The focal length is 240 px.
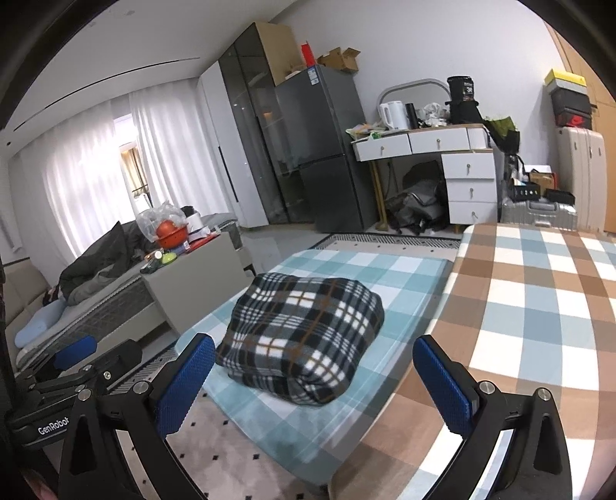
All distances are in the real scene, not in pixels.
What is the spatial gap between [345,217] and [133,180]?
92.05 inches

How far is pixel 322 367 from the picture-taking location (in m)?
0.243

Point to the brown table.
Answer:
[539, 308]

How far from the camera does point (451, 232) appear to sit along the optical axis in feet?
4.333

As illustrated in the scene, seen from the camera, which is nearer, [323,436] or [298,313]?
[323,436]

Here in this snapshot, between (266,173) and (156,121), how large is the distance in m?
1.494

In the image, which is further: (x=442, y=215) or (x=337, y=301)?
(x=442, y=215)

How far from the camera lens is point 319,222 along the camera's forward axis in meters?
1.981

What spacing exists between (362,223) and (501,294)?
1491 millimetres

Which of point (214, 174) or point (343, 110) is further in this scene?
point (214, 174)

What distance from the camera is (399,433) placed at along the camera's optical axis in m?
0.153

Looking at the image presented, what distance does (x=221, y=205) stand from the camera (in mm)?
2659

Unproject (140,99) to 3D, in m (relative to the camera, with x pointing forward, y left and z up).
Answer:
(1.652, 1.931, 1.843)

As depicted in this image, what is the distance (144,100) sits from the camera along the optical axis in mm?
1690

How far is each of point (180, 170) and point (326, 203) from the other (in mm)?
1728

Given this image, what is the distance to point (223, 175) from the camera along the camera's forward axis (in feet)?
8.230

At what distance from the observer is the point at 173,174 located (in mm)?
2186

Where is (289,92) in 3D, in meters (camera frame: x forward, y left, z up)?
(1.469, 0.180, 1.308)
